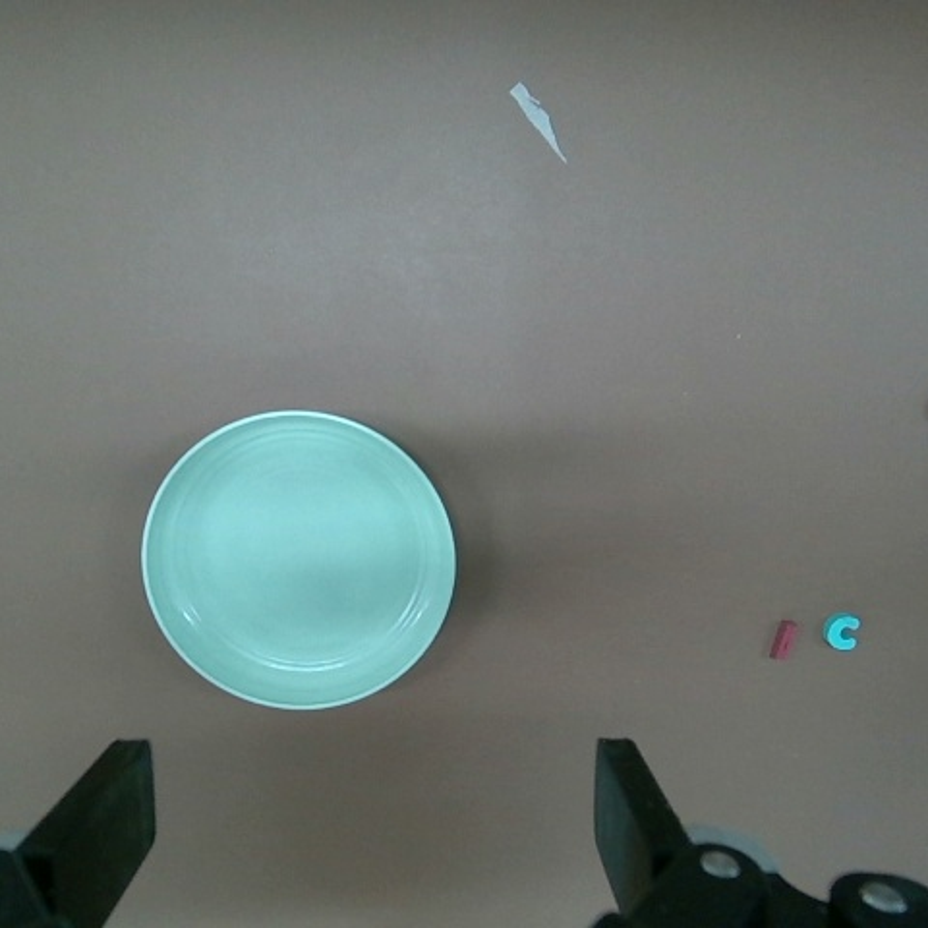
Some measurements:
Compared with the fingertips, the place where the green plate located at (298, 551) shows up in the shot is higher.
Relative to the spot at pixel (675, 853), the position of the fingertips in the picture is higher.
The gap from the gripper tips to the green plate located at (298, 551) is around 0.339 meters.
